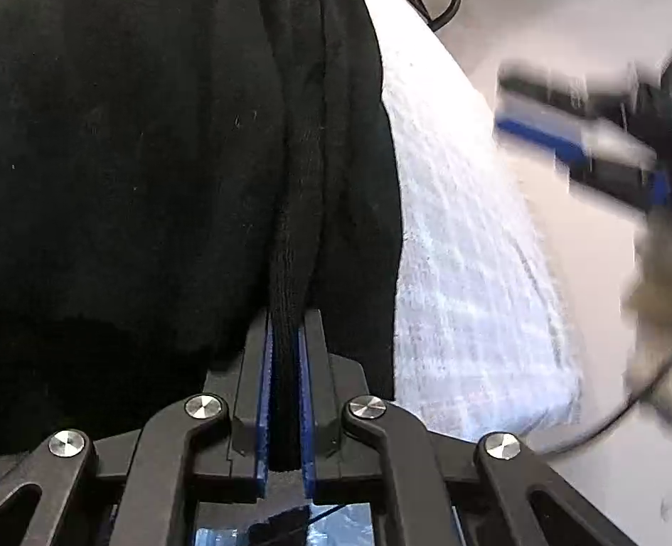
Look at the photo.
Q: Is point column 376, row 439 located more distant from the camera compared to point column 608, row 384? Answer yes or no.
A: No
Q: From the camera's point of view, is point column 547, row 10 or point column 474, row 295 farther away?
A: Point column 547, row 10
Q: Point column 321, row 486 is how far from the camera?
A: Approximately 7.1 cm
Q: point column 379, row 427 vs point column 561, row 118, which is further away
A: Point column 561, row 118
